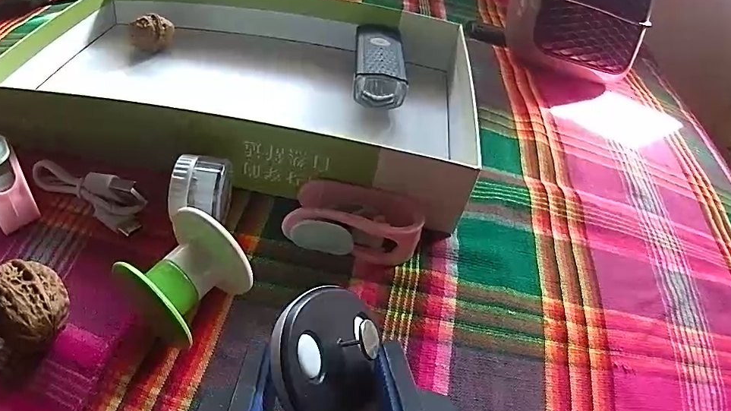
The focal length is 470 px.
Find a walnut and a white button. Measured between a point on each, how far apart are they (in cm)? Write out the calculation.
Walnut: pixel (25, 298), depth: about 11.8 cm
White button: pixel (307, 346), depth: about 10.4 cm
Gap across the image: about 8.4 cm
Depth gap = 11.8 - 10.4 = 1.4 cm
Distance = sqrt(gap across the image^2 + depth gap^2) = sqrt(8.4^2 + 1.4^2) = 8.5 cm
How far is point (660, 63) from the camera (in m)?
0.421
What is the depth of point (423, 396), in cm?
9.3
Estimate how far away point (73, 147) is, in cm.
18.6
